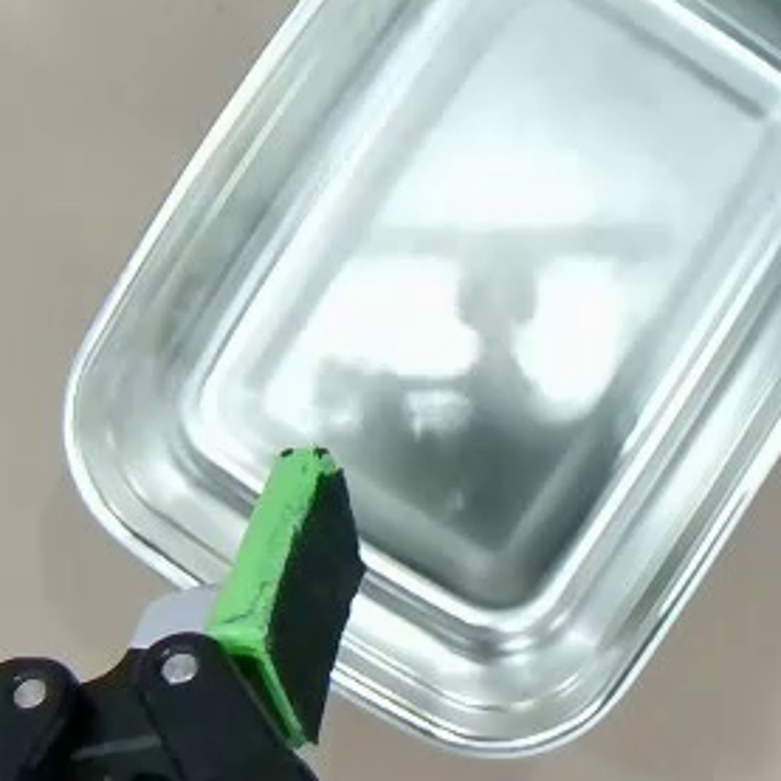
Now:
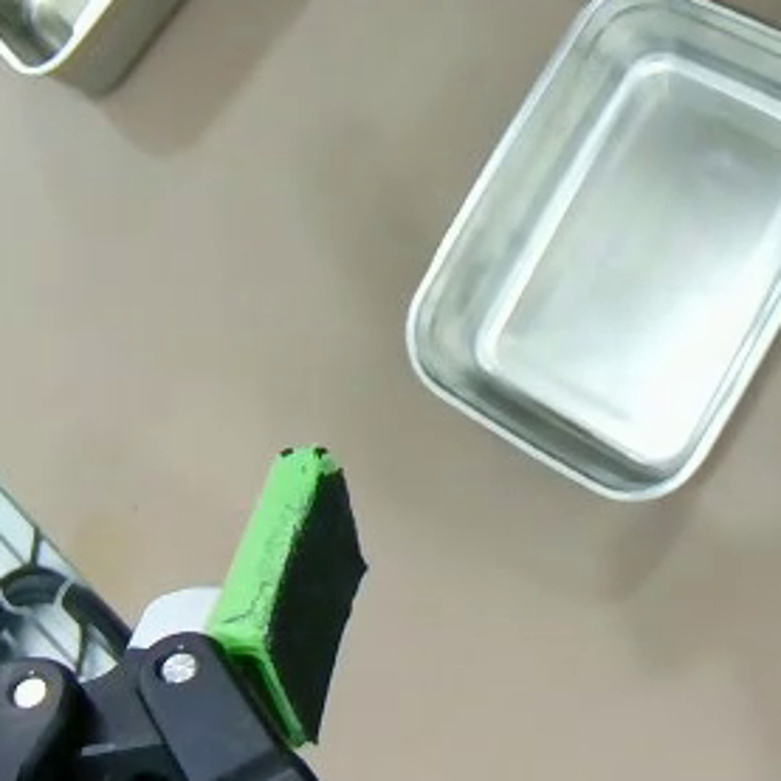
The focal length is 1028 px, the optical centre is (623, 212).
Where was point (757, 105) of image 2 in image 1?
[697, 24]
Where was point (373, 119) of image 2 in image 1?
out of view
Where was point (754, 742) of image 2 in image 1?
out of view
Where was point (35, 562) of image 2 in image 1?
out of view
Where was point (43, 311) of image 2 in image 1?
out of view
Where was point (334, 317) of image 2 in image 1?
out of view
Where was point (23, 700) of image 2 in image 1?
on the gripper
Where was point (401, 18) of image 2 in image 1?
out of view
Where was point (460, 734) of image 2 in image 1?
out of view
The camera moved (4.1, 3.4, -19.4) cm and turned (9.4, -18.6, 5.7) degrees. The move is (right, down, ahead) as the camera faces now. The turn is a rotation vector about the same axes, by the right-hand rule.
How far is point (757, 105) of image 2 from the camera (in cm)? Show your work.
In image 1: (697, 24)
Lens distortion: small
With the camera's turn undone = (697, 24) rotated by (-9.4, 18.6, -5.7) degrees = (1037, 164)
Shift in x = 1037 - 757 = 280 px
Pixels from centre = 1037 - 623 = 414 px
Depth = (focal length · move right - pixels from centre · move ahead) / shift = (1028 · 4.1 - 414 · (-19.4)) / 280 = (4214.8 - (-8031.6)) / 280 = 12246.4 / 280 = 43.7 cm
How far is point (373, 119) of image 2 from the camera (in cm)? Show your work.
In image 1: out of view, so can't triangulate
Estimated depth ≈ 47.7 cm
